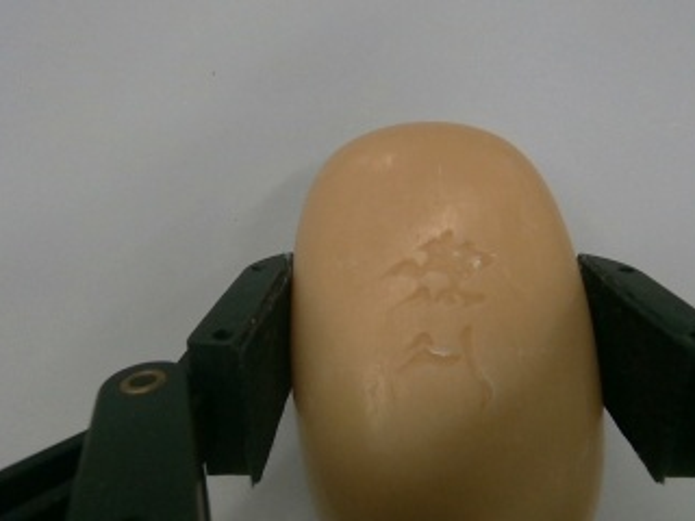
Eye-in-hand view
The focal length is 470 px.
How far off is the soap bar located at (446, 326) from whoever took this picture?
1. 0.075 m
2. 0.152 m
1
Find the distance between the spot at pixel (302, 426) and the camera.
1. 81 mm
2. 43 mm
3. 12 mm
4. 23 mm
1
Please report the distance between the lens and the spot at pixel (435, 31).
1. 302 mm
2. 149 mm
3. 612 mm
2
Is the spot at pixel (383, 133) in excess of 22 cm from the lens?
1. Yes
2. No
2
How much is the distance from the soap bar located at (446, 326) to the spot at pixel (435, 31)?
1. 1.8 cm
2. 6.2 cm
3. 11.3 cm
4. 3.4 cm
3
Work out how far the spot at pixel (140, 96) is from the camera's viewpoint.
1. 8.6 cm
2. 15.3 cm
2
